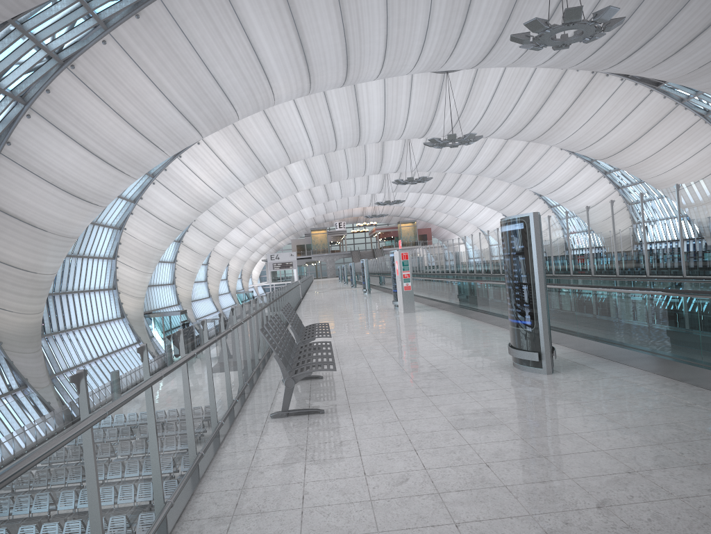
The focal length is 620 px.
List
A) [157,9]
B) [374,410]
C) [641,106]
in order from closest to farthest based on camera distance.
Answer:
[374,410] < [157,9] < [641,106]

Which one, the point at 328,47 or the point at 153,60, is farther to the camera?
the point at 328,47

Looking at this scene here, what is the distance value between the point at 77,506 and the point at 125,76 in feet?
84.3

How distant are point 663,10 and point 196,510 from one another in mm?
31654

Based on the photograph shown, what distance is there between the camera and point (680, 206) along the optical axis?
866 cm

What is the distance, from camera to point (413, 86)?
142 ft

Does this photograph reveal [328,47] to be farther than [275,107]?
No

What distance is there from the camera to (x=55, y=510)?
2.35m

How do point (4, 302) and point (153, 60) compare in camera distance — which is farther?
point (4, 302)

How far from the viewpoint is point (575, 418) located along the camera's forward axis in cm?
517

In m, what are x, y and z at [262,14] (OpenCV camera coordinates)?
(-3.81, -10.35, 25.31)

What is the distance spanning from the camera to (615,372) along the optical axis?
22.7 ft

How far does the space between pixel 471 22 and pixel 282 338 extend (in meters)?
25.4

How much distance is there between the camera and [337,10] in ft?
85.6

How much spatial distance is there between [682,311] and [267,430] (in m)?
4.29

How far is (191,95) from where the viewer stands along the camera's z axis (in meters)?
27.7

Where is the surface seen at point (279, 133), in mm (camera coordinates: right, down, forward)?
(-5496, -9661, 44508)

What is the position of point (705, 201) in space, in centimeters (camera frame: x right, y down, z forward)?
(461, -86, 812)

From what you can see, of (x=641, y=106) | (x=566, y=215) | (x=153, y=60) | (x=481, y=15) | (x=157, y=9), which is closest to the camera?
(x=566, y=215)

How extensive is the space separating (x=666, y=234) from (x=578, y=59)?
2751 cm

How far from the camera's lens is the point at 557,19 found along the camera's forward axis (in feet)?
95.0

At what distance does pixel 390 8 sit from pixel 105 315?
29.3 m

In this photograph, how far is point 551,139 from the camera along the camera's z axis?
167 feet
